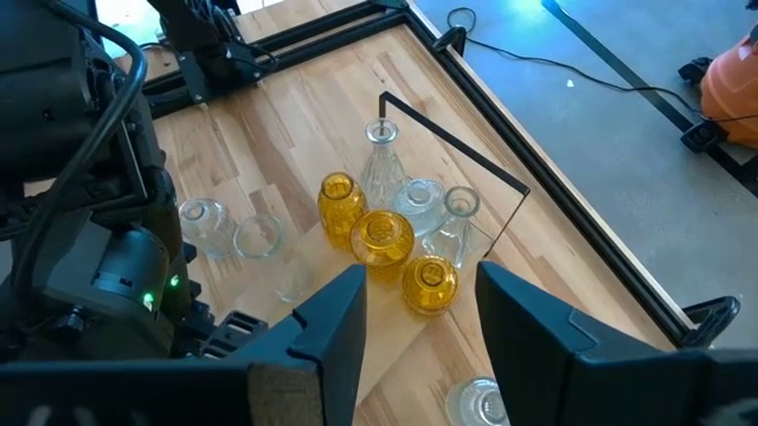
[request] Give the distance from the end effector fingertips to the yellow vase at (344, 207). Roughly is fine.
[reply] 33 cm
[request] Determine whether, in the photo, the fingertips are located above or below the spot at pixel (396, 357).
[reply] above
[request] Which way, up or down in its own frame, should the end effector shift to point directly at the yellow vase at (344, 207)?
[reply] down
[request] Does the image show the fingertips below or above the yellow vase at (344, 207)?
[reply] below
